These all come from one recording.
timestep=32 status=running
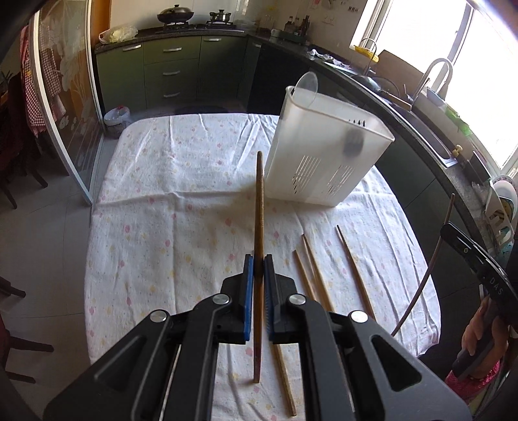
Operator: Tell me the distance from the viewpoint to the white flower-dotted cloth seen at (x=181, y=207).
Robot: 26.6 centimetres
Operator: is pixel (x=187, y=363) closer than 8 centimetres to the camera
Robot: yes
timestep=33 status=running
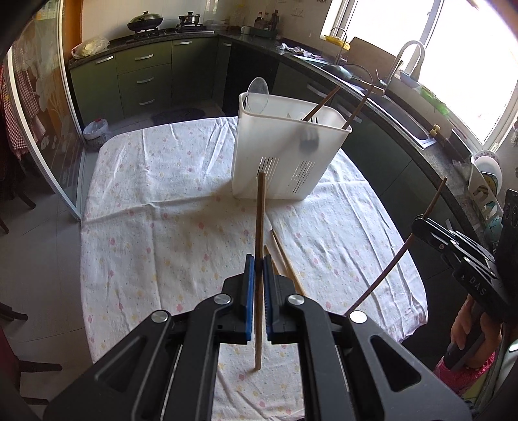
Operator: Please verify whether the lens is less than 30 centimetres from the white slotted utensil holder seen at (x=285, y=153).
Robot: yes
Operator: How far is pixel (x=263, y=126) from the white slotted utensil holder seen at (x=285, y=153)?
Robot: 5.3 centimetres
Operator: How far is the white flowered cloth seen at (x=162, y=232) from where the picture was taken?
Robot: 26.6 centimetres
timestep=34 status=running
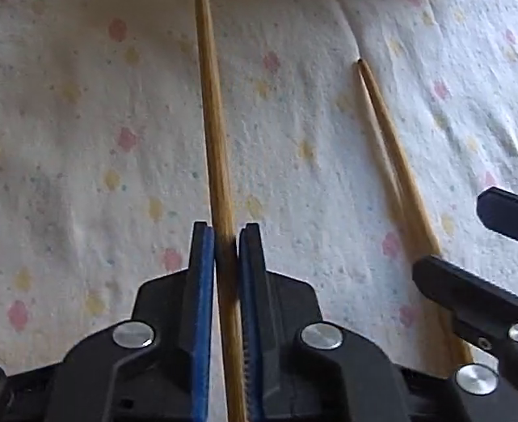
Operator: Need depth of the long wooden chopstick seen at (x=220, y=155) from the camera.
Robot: 14.4 centimetres
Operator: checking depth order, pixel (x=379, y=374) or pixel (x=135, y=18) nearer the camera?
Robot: pixel (x=379, y=374)
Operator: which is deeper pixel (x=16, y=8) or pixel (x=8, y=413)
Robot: pixel (x=16, y=8)
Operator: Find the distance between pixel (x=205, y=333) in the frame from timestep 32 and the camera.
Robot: 5.8 centimetres
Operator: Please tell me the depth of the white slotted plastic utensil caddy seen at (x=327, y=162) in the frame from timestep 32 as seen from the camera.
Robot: 23.8 centimetres
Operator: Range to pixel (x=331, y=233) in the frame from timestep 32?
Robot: 29.4 centimetres
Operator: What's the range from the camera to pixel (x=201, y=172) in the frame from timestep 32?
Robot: 30.9 centimetres
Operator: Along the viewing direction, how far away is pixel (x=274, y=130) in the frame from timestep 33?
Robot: 21.4 centimetres
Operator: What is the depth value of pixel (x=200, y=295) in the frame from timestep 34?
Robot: 9.6 centimetres
